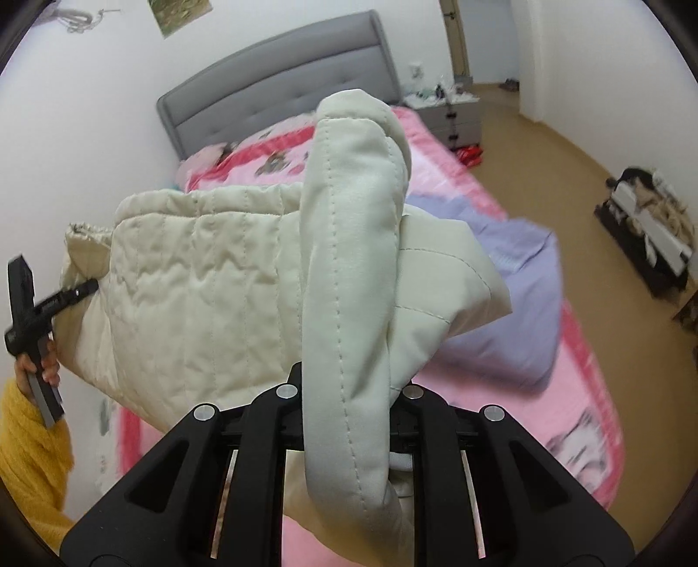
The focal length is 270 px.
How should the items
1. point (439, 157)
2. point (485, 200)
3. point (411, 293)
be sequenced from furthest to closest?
point (439, 157) → point (485, 200) → point (411, 293)

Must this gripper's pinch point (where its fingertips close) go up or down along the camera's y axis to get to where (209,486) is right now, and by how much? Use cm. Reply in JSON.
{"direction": "down", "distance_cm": 1.9}

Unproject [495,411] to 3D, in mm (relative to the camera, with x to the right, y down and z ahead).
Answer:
(45, 42, 66)

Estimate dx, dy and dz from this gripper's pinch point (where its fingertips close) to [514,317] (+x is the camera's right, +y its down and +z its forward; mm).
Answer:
(231, 22, 188)

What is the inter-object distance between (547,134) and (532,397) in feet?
8.041

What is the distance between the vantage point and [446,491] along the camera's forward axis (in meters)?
0.042

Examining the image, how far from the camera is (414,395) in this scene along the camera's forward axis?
7.8 centimetres

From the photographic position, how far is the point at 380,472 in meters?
0.064

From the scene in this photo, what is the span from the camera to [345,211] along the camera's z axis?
0.284ft

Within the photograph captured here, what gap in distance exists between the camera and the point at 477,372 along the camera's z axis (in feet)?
1.231

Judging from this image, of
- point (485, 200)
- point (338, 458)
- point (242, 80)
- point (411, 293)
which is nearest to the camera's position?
point (338, 458)

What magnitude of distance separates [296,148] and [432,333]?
130.8 centimetres

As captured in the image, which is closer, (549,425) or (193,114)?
(549,425)

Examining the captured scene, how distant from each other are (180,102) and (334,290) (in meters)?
2.090

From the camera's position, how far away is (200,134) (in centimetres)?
147.3

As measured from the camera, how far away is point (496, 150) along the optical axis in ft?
5.357

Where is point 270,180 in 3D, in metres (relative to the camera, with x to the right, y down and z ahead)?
(-0.323, -0.404, 1.063)

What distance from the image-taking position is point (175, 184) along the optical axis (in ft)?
4.774

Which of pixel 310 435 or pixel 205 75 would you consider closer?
pixel 310 435

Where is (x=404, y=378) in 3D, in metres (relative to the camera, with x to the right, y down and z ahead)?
(0.018, 0.033, 0.081)

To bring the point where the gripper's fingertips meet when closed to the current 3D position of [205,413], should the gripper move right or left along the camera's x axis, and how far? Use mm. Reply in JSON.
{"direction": "left", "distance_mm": 44}

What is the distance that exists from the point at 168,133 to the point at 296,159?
3.980 feet

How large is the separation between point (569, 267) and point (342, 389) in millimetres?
1392

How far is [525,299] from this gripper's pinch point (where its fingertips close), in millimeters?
321

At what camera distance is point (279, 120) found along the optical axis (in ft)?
4.763

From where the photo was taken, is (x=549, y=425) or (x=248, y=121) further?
(x=248, y=121)

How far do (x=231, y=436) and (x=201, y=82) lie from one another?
203.6cm
